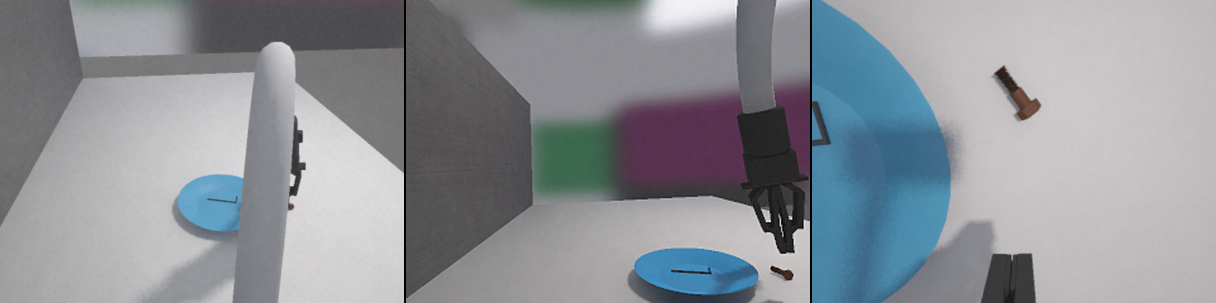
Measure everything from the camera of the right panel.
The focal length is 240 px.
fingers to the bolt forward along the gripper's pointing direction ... 3 in.
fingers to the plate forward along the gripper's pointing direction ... 2 in.
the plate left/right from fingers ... Left: 5 in.
